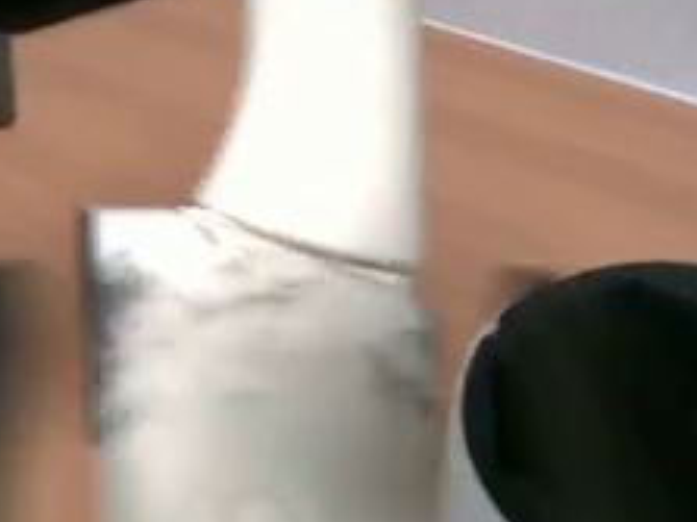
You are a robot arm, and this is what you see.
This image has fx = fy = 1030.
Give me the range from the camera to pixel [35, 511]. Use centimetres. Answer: 49.5 cm.
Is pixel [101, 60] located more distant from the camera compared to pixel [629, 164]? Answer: Yes.
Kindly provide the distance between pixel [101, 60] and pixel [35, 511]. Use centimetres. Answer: 53.7 cm.
